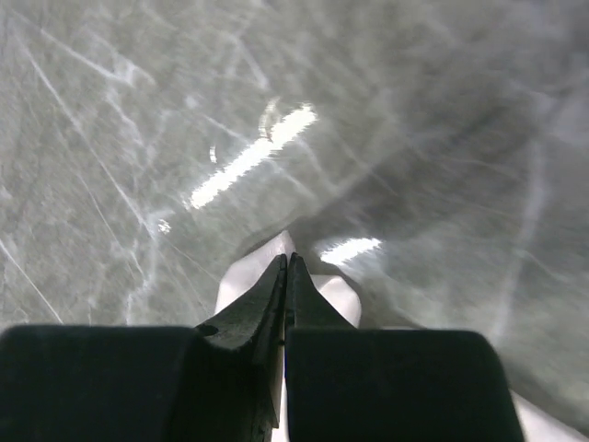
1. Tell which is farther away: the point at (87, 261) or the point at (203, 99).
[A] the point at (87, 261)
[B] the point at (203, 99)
[A] the point at (87, 261)
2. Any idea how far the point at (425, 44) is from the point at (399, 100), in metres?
0.019 m
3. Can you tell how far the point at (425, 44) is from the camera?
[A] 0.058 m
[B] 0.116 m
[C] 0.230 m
[B] 0.116 m
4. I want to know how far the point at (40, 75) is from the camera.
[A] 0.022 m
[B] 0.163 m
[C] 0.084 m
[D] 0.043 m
[B] 0.163 m
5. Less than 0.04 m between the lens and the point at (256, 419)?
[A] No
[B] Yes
[A] No
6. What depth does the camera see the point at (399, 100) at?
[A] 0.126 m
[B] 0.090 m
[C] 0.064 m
[A] 0.126 m
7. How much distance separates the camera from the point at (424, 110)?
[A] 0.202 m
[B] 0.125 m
[B] 0.125 m
